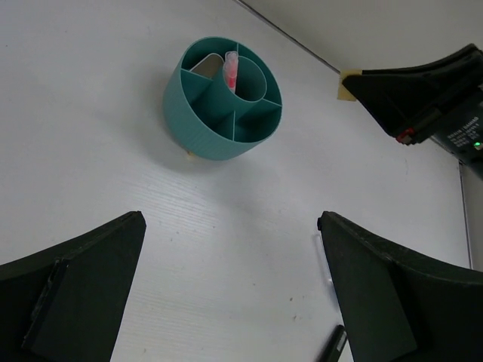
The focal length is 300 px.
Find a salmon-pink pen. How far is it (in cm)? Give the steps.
Location: (230, 67)
Endpoints: (230, 51), (230, 90)
Size in pixels = 90 - 51 = 39 px
Physical size ≈ 4.2 cm
Distance = focal length × physical size / size in pixels = 300 × 4.2 / 39 = 32.3 cm
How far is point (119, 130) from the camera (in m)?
0.380
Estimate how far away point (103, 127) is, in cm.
37.0
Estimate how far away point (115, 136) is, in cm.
37.5
